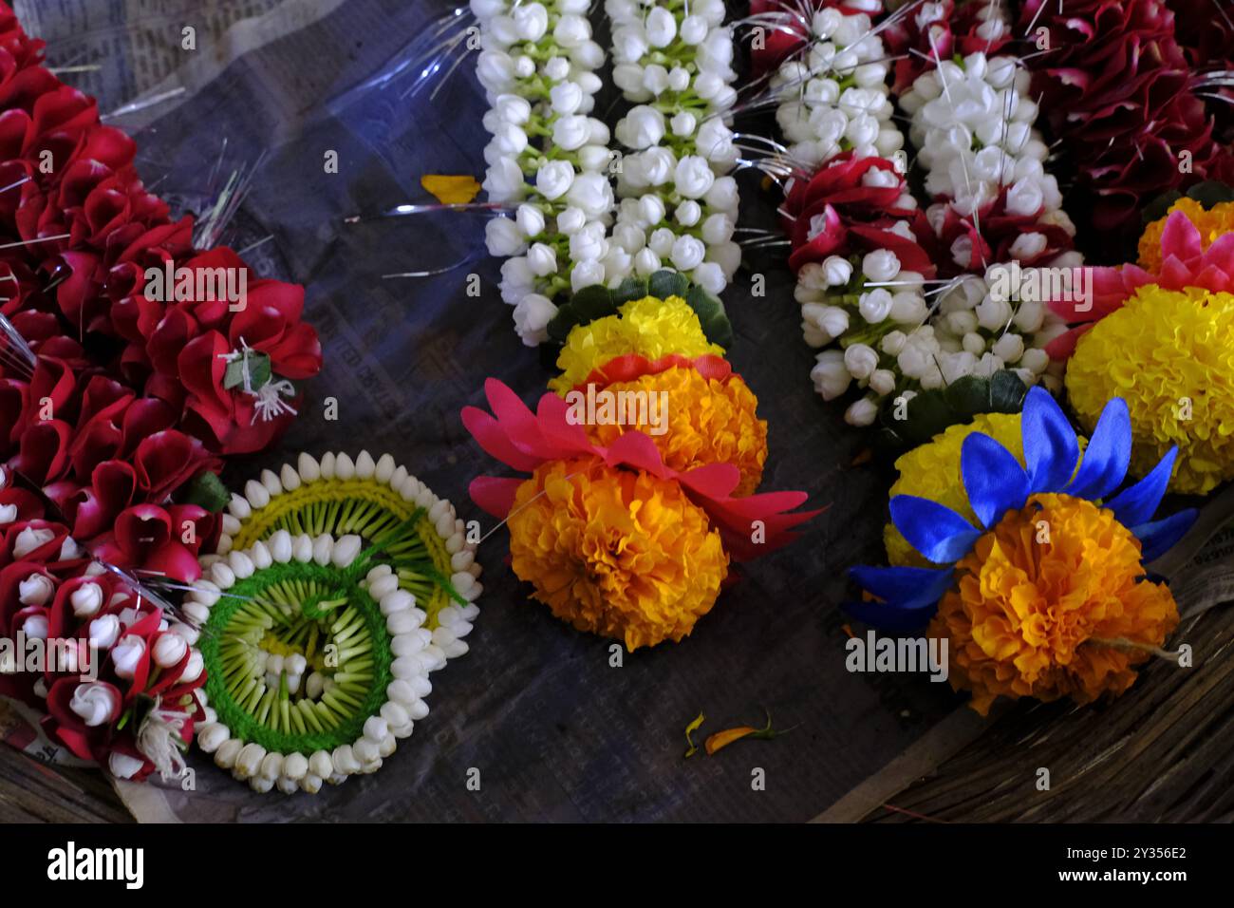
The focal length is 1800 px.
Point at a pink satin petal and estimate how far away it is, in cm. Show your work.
Position in the image: (497, 440)
Edges: (463, 410), (532, 469)
Size in the image = sqrt((532 - 463)^2 + (469 - 410)^2) = 91 px
Real size ≈ 2.5 cm
Depth = focal length * real size / size in the image = 1800 * 2.5 / 91 = 49.5 cm
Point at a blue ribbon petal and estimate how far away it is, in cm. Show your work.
Position in the image: (1048, 443)
Edges: (1039, 386), (1056, 491)
Size in the image = sqrt((1056 - 1039)^2 + (491 - 386)^2) = 106 px
Real size ≈ 2.8 cm
Depth = focal length * real size / size in the image = 1800 * 2.8 / 106 = 47.5 cm
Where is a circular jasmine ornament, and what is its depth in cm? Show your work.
Position in the image: (327, 620)
Edges: (258, 791), (391, 460)
Size in the image = sqrt((391 - 258)^2 + (791 - 460)^2) = 357 px
Real size ≈ 10.2 cm
Depth = focal length * real size / size in the image = 1800 * 10.2 / 357 = 51.4 cm
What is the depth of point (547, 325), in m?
0.533
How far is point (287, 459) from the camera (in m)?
0.546
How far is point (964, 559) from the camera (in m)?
0.477
